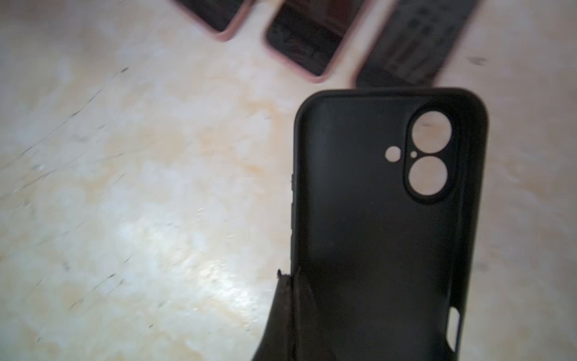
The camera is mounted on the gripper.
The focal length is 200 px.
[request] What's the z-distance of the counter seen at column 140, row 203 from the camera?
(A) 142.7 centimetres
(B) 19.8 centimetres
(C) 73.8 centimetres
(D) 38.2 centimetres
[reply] (B)
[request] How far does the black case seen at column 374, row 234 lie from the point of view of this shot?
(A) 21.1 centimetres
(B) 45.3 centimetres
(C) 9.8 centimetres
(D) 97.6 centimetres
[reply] (C)
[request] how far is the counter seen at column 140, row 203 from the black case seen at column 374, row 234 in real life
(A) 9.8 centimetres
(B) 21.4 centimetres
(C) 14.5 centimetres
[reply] (B)
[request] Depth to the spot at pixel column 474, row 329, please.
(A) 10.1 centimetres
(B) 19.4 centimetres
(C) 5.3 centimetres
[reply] (B)
